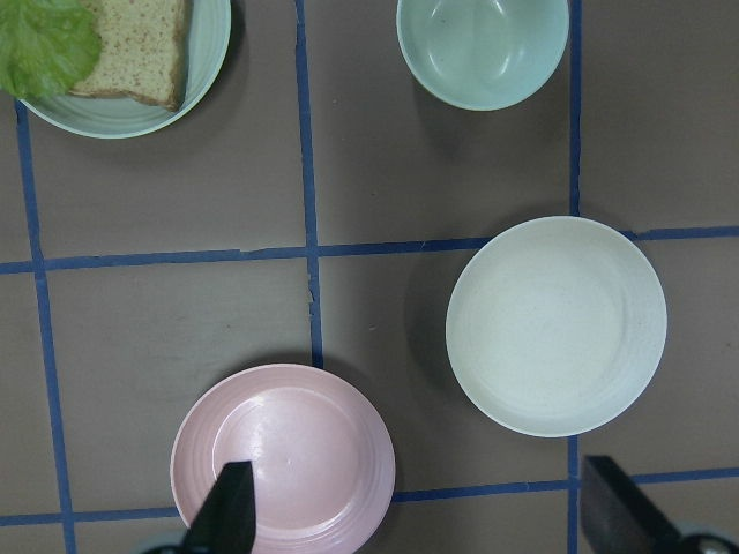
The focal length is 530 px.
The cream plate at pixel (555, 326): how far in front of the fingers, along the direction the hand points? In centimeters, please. 34.4cm.
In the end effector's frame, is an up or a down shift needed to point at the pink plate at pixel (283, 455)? Down.
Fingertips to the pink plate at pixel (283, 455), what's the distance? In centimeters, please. 38.1cm.
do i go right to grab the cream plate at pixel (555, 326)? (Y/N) Y.
